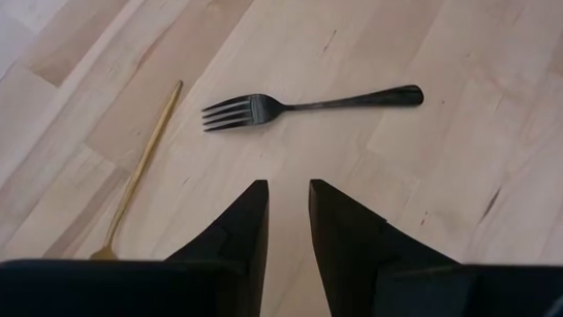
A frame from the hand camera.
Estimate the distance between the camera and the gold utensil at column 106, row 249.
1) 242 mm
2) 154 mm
1)
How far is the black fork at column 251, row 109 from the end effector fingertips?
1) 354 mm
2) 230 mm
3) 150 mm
3)
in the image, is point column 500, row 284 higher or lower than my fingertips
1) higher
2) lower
2)
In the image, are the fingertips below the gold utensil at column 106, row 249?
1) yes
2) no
2)
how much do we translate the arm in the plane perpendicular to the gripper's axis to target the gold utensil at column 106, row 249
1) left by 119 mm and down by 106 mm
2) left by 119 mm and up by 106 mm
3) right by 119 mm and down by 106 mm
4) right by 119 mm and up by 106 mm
1)
